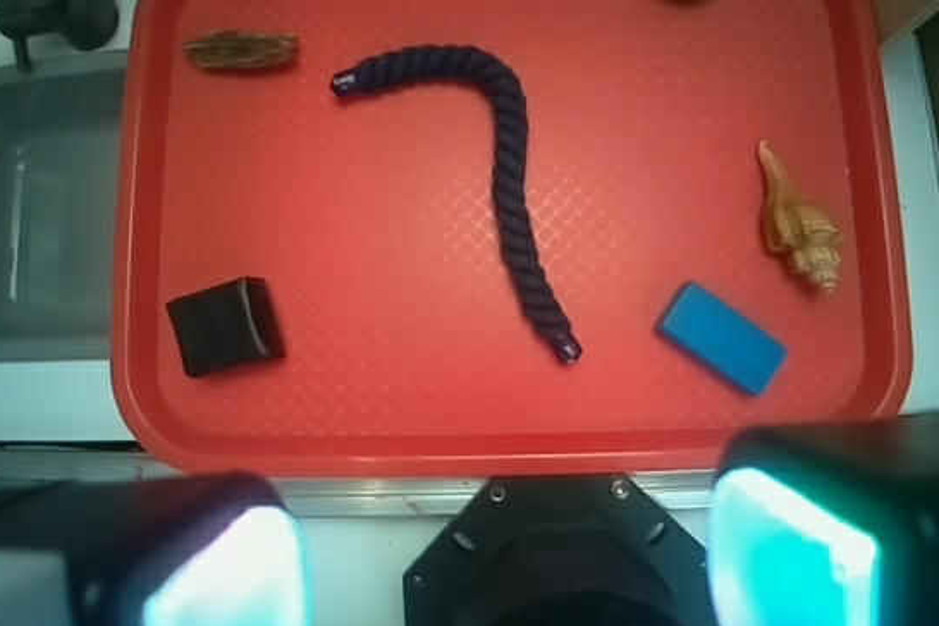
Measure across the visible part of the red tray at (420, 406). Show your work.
True size ≈ 40.0 cm
Edges: (120, 196), (895, 191)
Size in the image = √((895 - 120)² + (196 - 191)²) = 775 px
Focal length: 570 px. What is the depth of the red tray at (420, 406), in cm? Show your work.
Depth = focal length · true size / size in the image = 570 · 40.0 / 775 = 29.4 cm
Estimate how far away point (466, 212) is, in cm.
29.2
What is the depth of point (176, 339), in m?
0.285
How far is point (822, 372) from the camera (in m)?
0.287
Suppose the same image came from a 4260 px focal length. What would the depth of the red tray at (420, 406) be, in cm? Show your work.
Depth = focal length · true size / size in the image = 4260 · 40.0 / 775 = 219.9 cm
